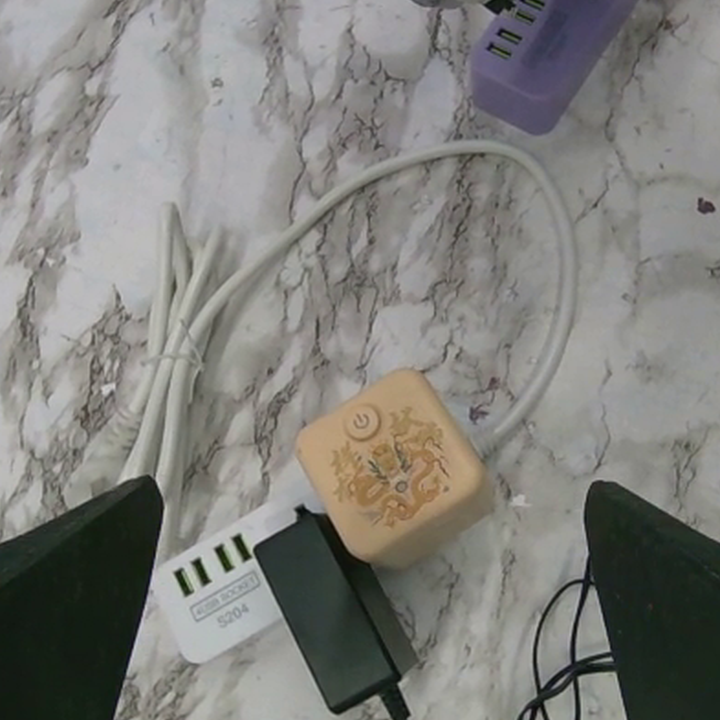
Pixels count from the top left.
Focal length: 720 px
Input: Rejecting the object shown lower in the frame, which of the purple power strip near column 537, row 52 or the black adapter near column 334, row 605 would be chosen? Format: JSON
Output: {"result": "the purple power strip"}
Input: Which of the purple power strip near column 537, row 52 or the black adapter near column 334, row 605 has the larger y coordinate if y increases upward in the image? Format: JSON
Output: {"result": "the purple power strip"}
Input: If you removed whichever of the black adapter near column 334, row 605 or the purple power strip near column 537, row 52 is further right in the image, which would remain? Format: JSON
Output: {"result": "the black adapter"}
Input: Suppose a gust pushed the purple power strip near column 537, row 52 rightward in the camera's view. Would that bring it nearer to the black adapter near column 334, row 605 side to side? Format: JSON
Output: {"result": "no"}
